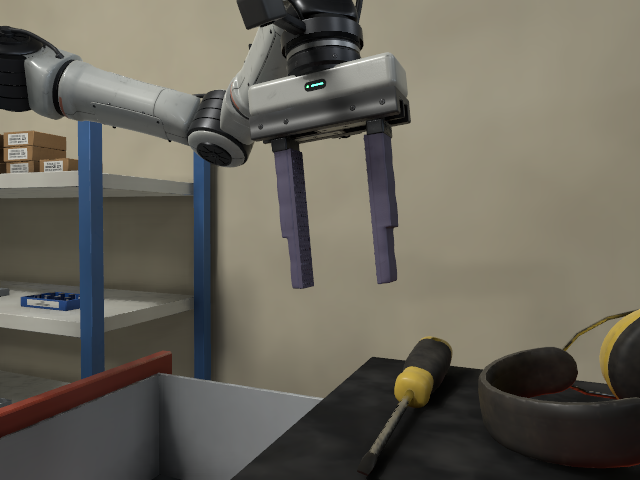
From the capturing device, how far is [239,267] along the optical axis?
1.460 meters

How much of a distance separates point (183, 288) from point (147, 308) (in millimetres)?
261

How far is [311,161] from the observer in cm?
136.1

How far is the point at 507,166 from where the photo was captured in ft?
3.842

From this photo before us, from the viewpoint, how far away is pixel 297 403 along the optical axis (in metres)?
0.495

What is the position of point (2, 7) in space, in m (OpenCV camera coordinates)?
(-1.140, -0.835, 1.802)

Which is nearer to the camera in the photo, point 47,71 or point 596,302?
point 47,71

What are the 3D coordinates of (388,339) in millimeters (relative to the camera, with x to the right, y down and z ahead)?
(177, 257, 1296)

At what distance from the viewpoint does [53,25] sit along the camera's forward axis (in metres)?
1.709

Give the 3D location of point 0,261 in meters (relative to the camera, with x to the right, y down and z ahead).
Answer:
(-1.180, 0.079, 1.854)

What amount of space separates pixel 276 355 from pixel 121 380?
932 millimetres

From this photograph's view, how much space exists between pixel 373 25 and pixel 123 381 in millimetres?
1087

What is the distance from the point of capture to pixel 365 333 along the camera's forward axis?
131.9cm

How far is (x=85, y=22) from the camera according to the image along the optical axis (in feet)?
5.425

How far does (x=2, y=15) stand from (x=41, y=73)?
59.46 inches

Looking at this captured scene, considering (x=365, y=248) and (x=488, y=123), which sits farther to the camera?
(x=365, y=248)

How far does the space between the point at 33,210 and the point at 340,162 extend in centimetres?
116.4

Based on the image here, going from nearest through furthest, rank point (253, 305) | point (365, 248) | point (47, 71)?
1. point (47, 71)
2. point (365, 248)
3. point (253, 305)

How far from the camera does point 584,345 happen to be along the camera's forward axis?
112.3cm

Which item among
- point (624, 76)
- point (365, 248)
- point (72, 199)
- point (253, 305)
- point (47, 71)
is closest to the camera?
point (47, 71)

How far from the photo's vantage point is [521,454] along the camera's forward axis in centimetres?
28.9

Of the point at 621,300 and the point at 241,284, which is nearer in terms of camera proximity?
the point at 621,300

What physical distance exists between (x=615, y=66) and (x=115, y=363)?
5.351 feet
